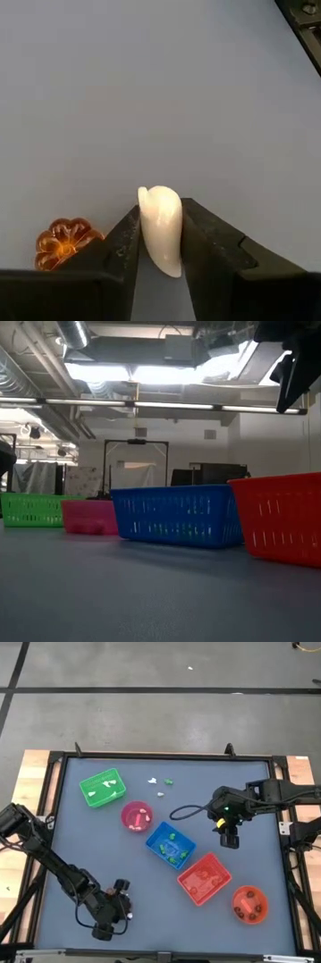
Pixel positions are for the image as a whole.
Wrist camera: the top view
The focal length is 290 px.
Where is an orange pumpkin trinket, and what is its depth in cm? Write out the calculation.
Position in the image: (66, 242)
Edge pixels: (36, 255), (89, 223)
Span in pixels = √((89 − 36)² + (255 − 223)²) = 62 px
Physical span ≈ 2.1 cm
Depth = focal length × physical span ÷ span in pixels = 290 × 2.1 ÷ 62 = 9.8 cm
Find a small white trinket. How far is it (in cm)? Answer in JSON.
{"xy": [161, 224], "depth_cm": 9.7}
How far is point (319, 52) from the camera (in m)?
0.15
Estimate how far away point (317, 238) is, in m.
0.12
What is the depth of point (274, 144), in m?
0.13
